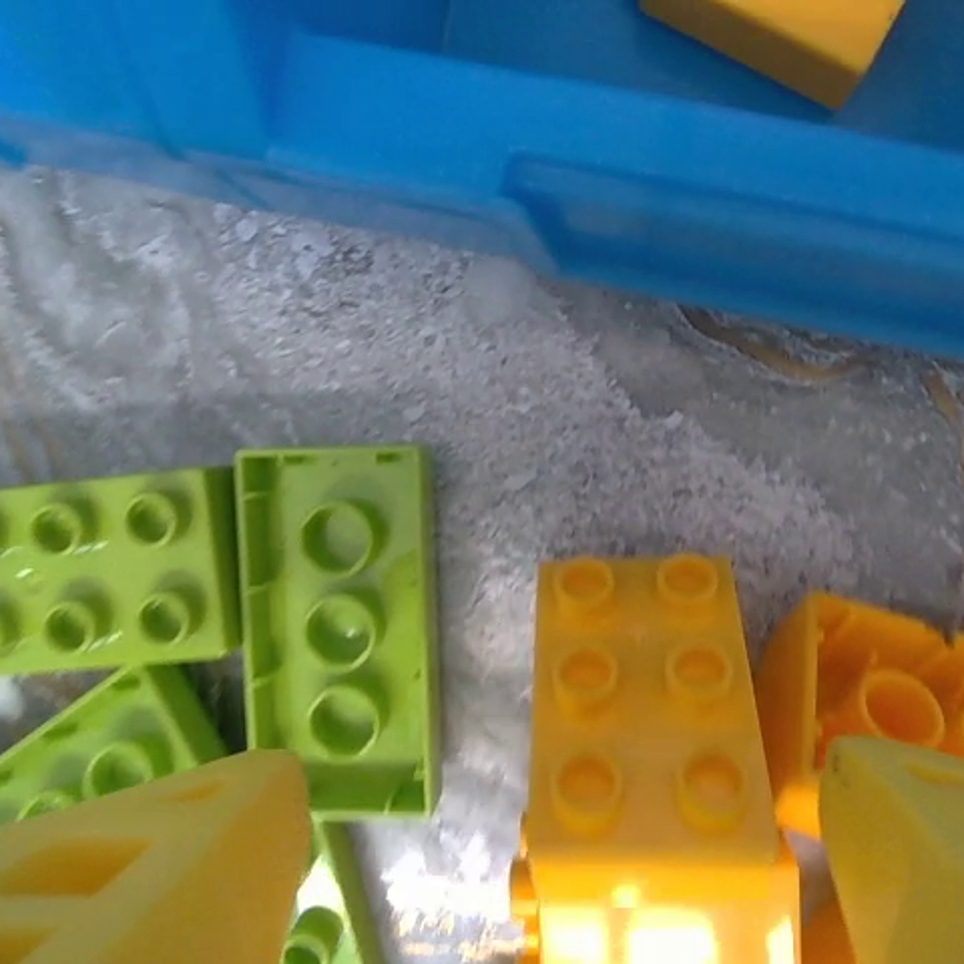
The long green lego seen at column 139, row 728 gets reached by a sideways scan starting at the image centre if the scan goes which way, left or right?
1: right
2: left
2

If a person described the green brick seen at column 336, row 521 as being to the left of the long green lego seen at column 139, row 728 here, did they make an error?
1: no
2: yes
2

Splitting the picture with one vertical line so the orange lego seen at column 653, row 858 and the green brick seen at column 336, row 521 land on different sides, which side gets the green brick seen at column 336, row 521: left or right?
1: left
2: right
1

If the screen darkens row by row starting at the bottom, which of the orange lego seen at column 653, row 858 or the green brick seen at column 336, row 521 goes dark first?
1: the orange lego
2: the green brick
1

